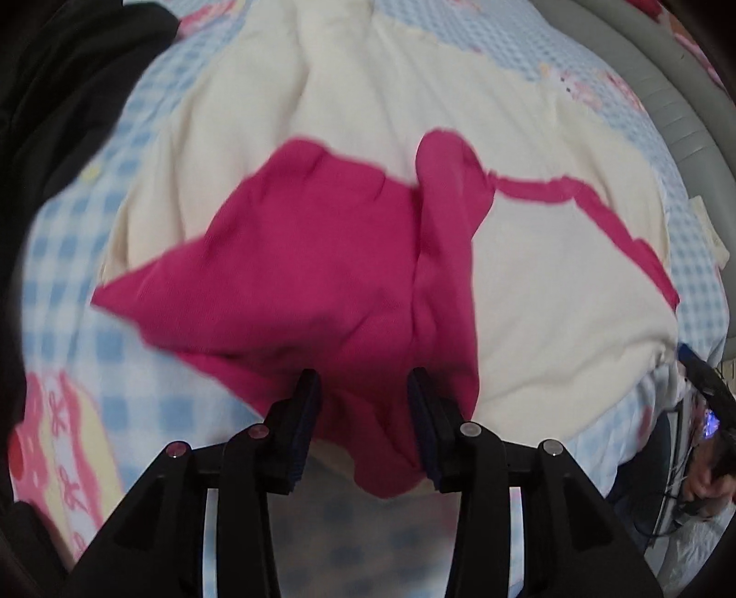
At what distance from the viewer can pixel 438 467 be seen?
64 millimetres

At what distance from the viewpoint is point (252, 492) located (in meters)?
0.050

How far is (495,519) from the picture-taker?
0.144ft

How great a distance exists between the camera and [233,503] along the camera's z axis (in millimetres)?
46

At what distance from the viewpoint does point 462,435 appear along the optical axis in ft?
0.224

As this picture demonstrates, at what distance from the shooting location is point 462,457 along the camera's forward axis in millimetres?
64

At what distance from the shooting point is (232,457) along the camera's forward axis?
58mm
